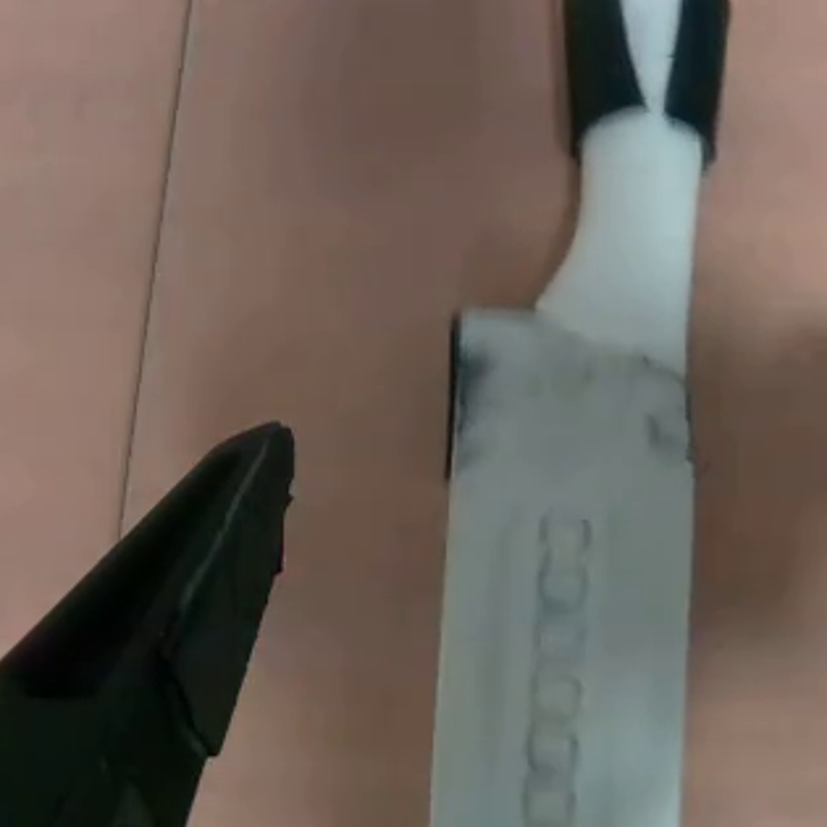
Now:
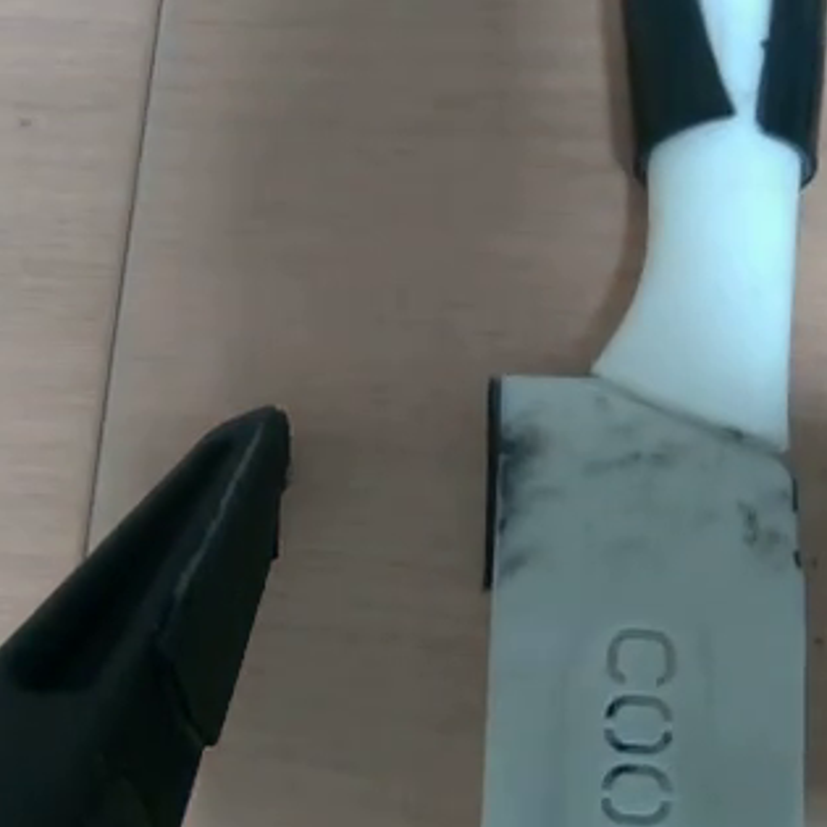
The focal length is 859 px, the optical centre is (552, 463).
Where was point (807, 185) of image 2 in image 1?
[707, 168]
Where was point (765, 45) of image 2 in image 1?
[672, 53]
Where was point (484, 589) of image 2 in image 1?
[444, 486]
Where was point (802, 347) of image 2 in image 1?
[705, 298]
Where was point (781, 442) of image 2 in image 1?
[680, 368]
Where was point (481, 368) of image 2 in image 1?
[447, 310]
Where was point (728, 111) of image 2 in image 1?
[643, 105]
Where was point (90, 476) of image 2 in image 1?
[129, 388]
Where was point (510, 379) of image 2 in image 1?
[469, 311]
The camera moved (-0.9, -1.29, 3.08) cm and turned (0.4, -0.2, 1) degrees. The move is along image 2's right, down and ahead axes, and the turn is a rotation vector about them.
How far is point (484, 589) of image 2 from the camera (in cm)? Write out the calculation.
Same point in image 1: (444, 486)
Lens distortion: small
With the camera's turn undone = (444, 486) rotated by (-0.4, 0.2, -1) degrees = (447, 494)
Shift in y = 494 − 589 = -95 px
Pixels from centre = 494 − 463 = 31 px
Depth = (focal length × move down − pixels from centre × move ahead) ÷ shift = (859 × (-1.29) − 31 × 3.08) ÷ (-95) = (-1108.11 − 95.48) ÷ (-95) = -1203.59 ÷ (-95) = 12.7 cm
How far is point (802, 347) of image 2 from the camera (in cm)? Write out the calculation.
Same point in image 1: (705, 298)
Lens distortion: small
With the camera's turn undone = (705, 298) rotated by (-0.4, 0.2, -1) degrees = (705, 301)
Shift in x = 705 − 802 = -97 px
Pixels from centre = 705 − 552 = 153 px
Depth = (focal length × move right − pixels from centre × move ahead) ÷ shift = (859 × (-0.9) − 153 × 3.08) ÷ (-97) = (-773.1 − 471.24) ÷ (-97) = -1244.34 ÷ (-97) = 12.8 cm
